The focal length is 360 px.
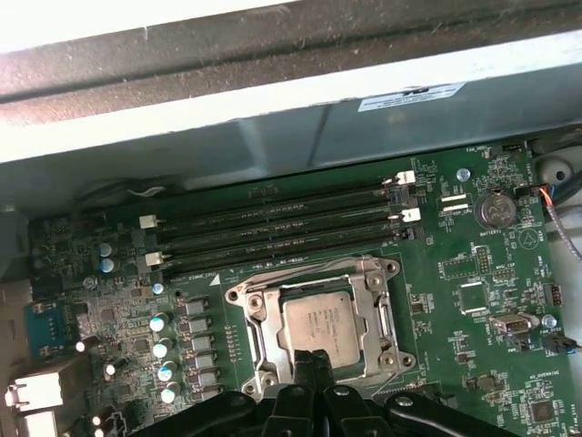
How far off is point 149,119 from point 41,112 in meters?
0.019

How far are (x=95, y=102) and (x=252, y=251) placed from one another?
0.500 feet

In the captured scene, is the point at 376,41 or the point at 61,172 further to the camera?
the point at 61,172

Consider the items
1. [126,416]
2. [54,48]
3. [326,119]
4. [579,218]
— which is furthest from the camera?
[579,218]

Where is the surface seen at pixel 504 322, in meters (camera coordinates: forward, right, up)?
(0.200, 0.120, -0.056)

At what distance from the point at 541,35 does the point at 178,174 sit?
16.0cm

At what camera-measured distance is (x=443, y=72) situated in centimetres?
6.3

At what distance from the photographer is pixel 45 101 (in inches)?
2.46

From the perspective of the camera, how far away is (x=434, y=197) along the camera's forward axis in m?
0.213

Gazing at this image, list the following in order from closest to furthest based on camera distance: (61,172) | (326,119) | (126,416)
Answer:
(326,119) < (61,172) < (126,416)

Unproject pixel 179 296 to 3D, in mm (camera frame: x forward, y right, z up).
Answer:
(210, -65, -43)

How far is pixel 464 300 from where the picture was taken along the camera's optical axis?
0.212 m

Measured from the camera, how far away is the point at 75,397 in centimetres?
19.9

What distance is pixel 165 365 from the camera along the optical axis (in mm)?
205

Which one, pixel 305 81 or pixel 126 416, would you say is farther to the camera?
pixel 126 416

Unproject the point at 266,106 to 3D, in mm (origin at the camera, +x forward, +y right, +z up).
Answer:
(63, -4, 20)

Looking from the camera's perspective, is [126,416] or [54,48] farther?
[126,416]

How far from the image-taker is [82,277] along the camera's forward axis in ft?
0.690

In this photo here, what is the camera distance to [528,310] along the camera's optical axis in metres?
0.212

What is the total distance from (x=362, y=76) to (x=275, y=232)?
5.92 inches

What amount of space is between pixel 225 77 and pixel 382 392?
0.203 m

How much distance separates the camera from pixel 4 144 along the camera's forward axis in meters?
0.063

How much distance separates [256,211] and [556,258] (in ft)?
0.629
